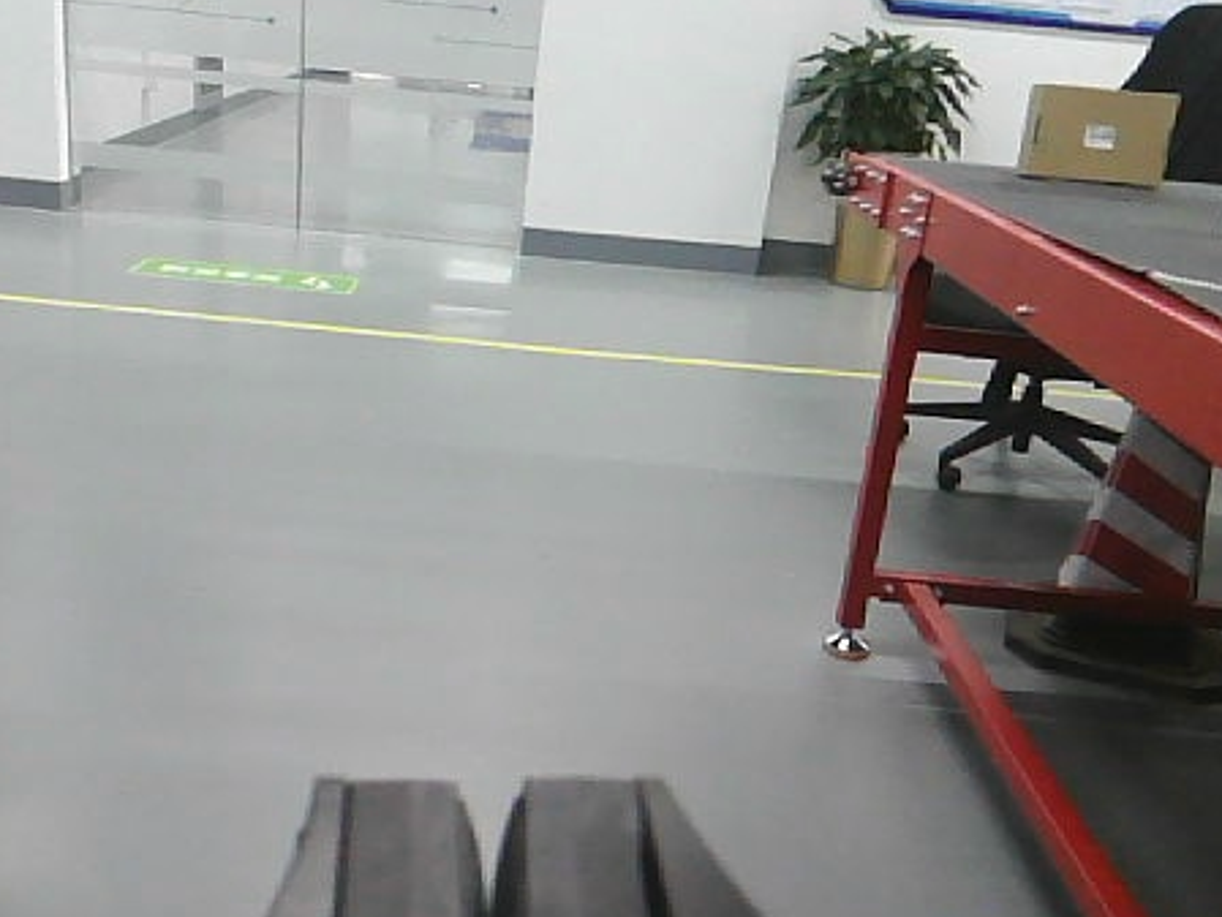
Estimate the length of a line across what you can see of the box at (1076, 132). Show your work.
Actual size ≈ 24.0 cm
Edge pixels: (1024, 128), (1168, 141)
Size in pixels = √((1168 − 1024)² + (141 − 128)²) = 145 px
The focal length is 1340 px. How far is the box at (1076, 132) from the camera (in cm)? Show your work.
Distance = focal length × actual size ÷ size in pixels = 1340 × 24.0 ÷ 145 = 221.8 cm
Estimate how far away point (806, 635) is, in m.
2.141
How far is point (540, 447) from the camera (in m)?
3.187
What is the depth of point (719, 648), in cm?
207.3
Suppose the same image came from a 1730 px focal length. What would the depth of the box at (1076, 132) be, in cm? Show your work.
Distance = focal length × actual size ÷ size in pixels = 1730 × 24.0 ÷ 145 = 286.3 cm
